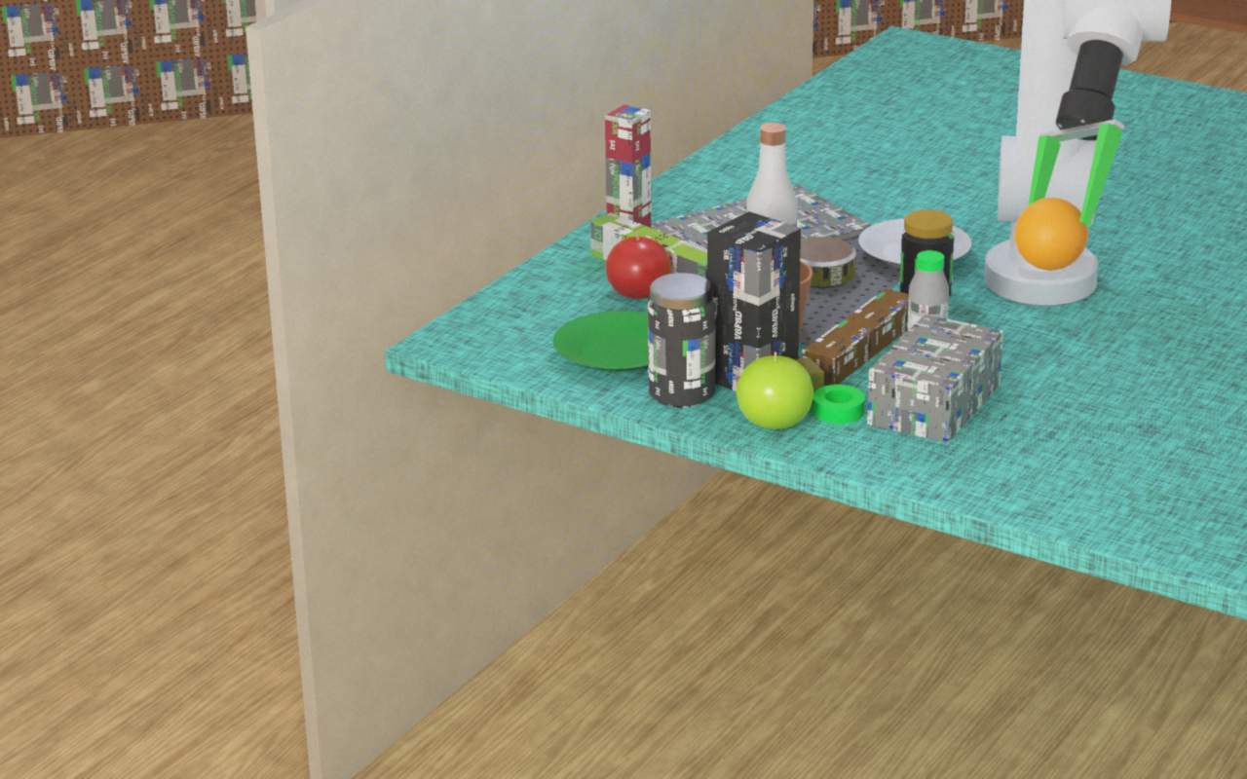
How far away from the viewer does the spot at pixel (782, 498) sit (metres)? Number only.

4.12

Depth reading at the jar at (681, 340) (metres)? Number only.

2.85

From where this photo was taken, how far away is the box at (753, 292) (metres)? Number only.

2.85

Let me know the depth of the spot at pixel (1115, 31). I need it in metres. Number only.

2.83

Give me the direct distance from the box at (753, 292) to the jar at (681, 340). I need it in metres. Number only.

0.10

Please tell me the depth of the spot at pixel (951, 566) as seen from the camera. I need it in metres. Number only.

3.92

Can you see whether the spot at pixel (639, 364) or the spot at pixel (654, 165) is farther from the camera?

spot at pixel (654, 165)

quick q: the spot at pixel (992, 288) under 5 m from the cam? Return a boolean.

True

